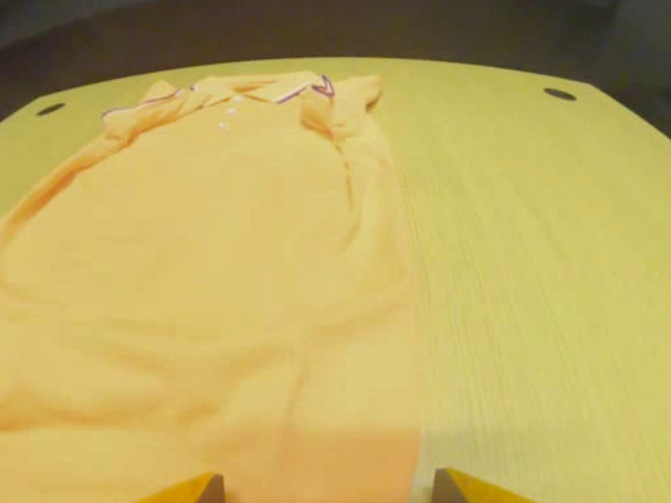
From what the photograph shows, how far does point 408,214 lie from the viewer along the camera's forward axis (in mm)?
282

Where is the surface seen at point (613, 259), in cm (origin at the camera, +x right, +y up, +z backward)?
(19.2, 0.0, -24.8)

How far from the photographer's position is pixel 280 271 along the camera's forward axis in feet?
0.779

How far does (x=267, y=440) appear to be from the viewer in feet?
0.502

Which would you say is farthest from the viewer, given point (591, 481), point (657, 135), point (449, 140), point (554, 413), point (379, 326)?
point (657, 135)

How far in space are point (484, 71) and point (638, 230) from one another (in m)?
0.488

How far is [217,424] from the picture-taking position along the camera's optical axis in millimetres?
158

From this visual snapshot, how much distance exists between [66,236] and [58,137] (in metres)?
0.287

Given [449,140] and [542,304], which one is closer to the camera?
[542,304]

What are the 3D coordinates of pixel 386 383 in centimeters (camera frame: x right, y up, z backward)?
(2.3, -6.6, -17.8)

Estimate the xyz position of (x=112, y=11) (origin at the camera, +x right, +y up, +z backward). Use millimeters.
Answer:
(-391, 516, -572)

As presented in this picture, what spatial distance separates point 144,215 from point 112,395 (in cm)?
16.4

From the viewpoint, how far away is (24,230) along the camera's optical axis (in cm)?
27.8

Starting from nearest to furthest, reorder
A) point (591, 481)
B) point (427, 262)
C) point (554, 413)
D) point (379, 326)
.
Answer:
point (591, 481) < point (554, 413) < point (379, 326) < point (427, 262)

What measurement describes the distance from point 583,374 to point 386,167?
0.743 ft

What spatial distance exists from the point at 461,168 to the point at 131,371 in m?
0.295

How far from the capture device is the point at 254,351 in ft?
0.623

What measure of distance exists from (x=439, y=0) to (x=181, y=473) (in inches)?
30.43

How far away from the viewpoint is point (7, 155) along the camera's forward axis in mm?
432

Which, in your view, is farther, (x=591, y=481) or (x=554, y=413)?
(x=554, y=413)

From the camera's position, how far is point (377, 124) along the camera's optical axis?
1.347ft

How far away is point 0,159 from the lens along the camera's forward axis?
423 mm

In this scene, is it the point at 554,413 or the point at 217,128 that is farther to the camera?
the point at 217,128
